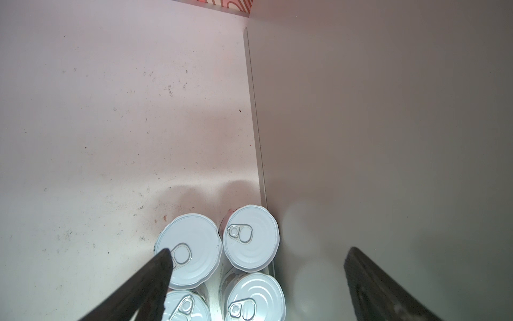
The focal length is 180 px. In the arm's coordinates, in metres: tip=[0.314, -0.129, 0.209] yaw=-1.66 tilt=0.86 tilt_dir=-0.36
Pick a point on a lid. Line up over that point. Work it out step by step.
Lid: pixel (189, 235)
Spot straight below the gripper: (222, 243)
Offset right in the image ≈ -0.038 m
Offset up in the image ≈ 0.010 m
Image right, in the arm's axes = (cos(yaw), sin(yaw)) = (cos(-1.66), sin(-1.66)) = (-0.089, -0.996)
Image up, in the arm's axes = (-sin(yaw), cos(yaw)) = (0.996, -0.089)
Move = offset right × image right + offset up × image up = -0.038 × (-0.089, -0.996) + 0.010 × (0.996, -0.089) = (0.013, 0.037) m
New position = tip + move = (0.314, -0.129) + (0.013, 0.037) = (0.327, -0.092) m
Distance to move = √(0.013² + 0.037²) = 0.039 m
Lined up already (within 0.02 m)? 0.039 ≥ 0.02, so no
